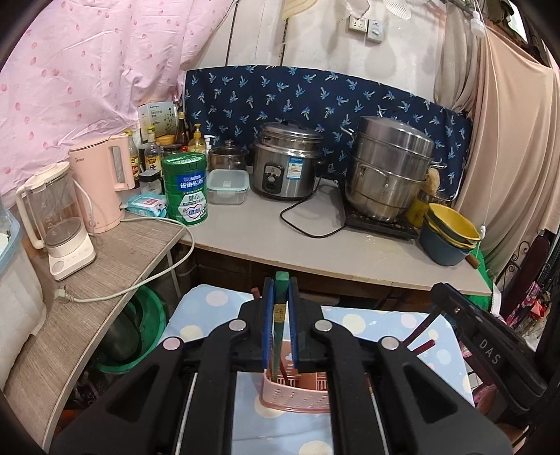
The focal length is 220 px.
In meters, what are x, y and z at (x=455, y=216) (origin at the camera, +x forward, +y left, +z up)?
(0.639, -0.688, 0.044)

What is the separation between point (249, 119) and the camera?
0.931 metres

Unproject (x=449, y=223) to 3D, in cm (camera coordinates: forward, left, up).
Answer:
(65.3, -66.4, 1.4)

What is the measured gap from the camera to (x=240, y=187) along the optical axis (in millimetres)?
697

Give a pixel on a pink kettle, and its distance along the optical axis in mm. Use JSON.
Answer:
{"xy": [101, 185], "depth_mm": 406}

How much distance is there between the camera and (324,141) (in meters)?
0.933

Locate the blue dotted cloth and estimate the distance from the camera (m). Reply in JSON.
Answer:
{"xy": [216, 308], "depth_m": 0.424}

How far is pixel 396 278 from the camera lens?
0.512 meters

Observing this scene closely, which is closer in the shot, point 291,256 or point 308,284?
point 291,256

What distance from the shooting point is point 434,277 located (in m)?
0.530

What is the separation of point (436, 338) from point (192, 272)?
0.831m

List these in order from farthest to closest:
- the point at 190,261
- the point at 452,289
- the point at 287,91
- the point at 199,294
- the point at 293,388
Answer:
the point at 287,91
the point at 190,261
the point at 199,294
the point at 293,388
the point at 452,289

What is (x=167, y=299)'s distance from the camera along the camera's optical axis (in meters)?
0.645

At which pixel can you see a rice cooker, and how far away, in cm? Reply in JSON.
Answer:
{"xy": [285, 161], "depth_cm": 69.5}

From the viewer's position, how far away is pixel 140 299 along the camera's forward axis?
1.782 ft

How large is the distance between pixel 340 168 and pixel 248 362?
3.454 ft

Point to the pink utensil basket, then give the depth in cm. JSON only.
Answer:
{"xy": [297, 395], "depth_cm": 19.9}

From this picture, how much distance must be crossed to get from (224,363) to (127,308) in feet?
2.092

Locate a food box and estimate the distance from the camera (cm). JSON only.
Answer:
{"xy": [227, 182], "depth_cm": 71.9}

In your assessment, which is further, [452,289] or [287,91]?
[287,91]

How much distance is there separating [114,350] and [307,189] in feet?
2.776

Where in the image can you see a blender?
[59,224]

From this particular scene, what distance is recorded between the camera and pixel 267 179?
0.738 metres
